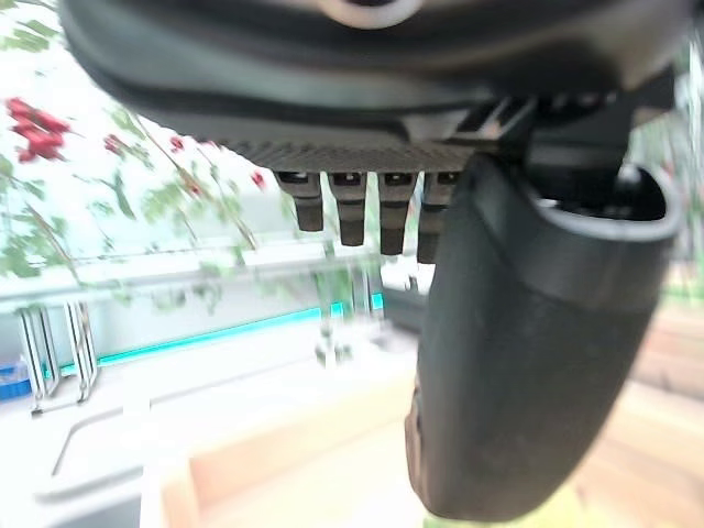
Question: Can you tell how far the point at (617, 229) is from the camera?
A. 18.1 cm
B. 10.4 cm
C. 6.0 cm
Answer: C

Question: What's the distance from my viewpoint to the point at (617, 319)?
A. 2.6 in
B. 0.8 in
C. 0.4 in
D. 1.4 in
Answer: A

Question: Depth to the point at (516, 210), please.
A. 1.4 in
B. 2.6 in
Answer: B

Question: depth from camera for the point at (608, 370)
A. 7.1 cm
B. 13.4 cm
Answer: A

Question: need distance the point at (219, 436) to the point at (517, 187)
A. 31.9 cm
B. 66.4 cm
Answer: A

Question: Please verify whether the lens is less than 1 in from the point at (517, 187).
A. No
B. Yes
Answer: A

